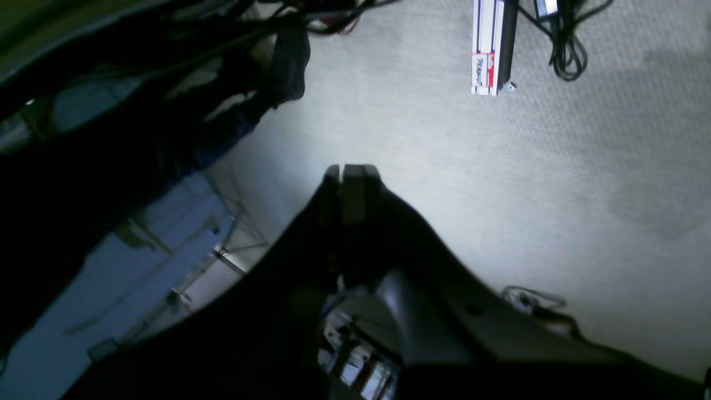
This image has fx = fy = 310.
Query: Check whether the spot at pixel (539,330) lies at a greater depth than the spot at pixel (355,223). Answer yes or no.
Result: No.
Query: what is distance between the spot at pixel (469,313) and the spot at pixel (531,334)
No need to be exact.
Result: 1 cm.
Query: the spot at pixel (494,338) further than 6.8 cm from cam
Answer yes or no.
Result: No.
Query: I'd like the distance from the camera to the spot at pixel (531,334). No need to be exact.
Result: 5 cm.
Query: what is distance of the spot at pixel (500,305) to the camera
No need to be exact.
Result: 6 cm.
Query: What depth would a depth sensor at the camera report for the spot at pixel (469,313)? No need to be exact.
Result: 6 cm.
